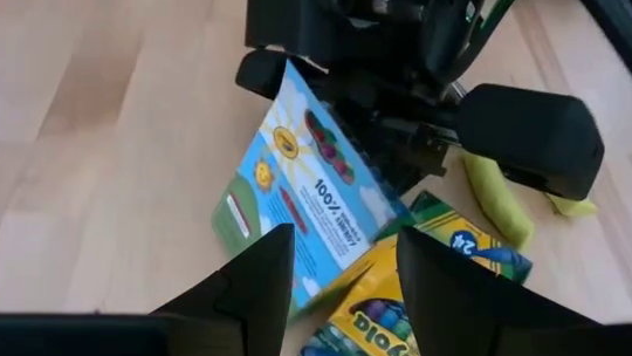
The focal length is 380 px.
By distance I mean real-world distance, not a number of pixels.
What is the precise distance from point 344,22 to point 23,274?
8.35 inches

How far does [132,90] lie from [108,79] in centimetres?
2.2

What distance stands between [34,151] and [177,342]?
0.266 m

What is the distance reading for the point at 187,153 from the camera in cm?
24.9

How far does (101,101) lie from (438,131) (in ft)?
0.751

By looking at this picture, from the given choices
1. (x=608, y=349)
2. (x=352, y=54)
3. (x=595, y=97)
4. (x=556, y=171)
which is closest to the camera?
(x=608, y=349)

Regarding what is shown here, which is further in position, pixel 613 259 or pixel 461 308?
pixel 613 259

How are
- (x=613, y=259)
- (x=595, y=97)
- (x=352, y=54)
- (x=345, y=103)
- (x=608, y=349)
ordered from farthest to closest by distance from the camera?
(x=595, y=97) > (x=613, y=259) > (x=345, y=103) > (x=352, y=54) > (x=608, y=349)

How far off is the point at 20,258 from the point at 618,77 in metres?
0.468

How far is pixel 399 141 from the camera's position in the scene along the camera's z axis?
166mm

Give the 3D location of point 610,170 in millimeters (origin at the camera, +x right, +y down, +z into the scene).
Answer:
(218, -6, 281)

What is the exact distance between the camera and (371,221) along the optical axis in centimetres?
12.5

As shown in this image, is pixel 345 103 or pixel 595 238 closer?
pixel 345 103

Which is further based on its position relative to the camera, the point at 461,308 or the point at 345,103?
the point at 345,103

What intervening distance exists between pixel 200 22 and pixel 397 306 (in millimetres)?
266

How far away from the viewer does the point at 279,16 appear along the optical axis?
135mm

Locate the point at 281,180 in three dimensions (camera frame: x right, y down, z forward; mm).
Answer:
(-14, 1, 154)

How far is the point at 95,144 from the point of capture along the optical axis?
9.66 inches

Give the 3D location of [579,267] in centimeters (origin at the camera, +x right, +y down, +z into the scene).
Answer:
(16.6, 5.6, 24.0)

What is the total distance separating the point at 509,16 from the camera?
1.179 feet

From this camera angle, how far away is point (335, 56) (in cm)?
13.7

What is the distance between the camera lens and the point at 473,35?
175 mm

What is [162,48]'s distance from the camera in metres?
0.293
